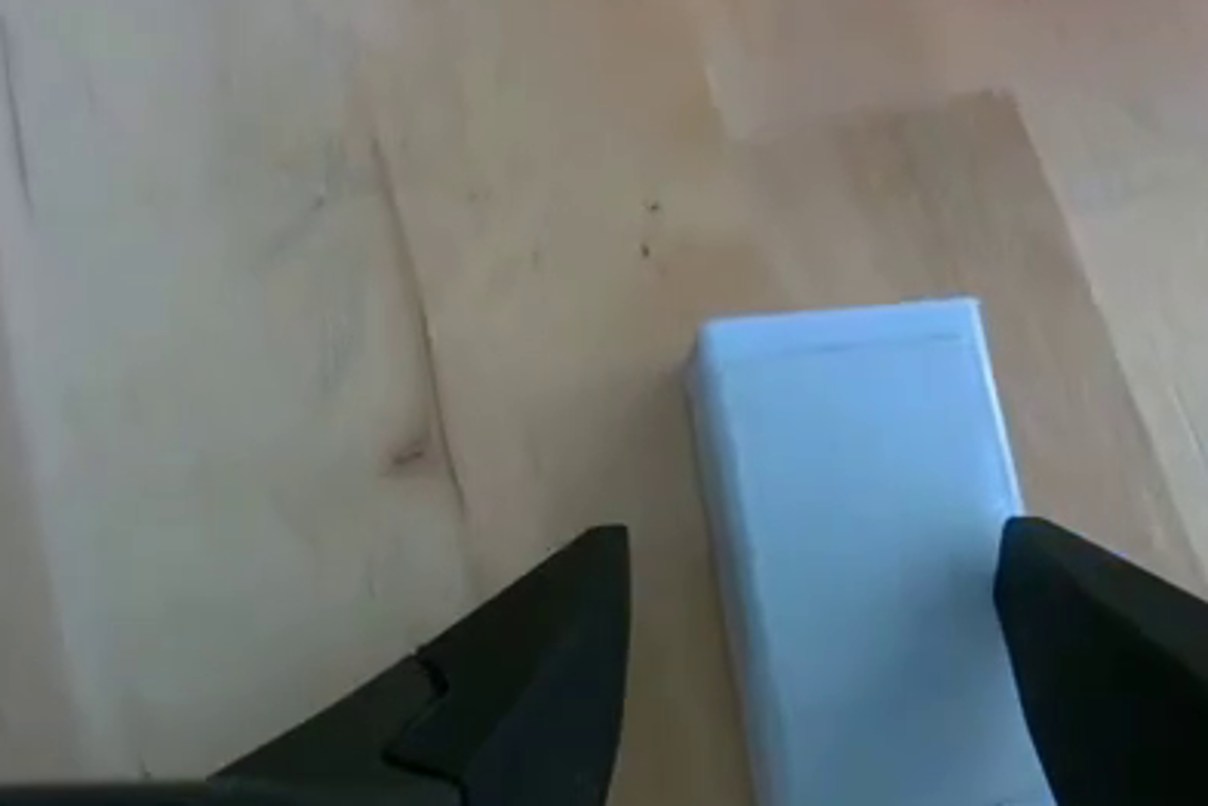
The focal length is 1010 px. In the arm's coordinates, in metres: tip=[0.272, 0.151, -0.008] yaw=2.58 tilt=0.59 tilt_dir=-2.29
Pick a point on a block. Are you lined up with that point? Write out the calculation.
Block: pixel (868, 586)
Where the gripper would land: (840, 586)
Gap right in the image ≈ 0.002 m
Gap up in the image ≈ 0.000 m
Image right, in the arm's axes = (cos(yaw), sin(yaw)) = (cos(2.58), sin(2.58)) = (-0.846, 0.533)
Image up, in the arm's axes = (-sin(yaw), cos(yaw)) = (-0.533, -0.846)
Move = gap right × image right + gap up × image up = 0.002 × (-0.846, 0.533) + 0.000 × (-0.533, -0.846) = (-0.002, 0.001) m
Target = tip + move = (0.272, 0.151) + (-0.002, 0.001) = (0.270, 0.152) m
Length of the move = √((-0.002)² + 0.001²) = 0.002 m
Lined up (within 0.02 m)? 0.002 < 0.02, so yes
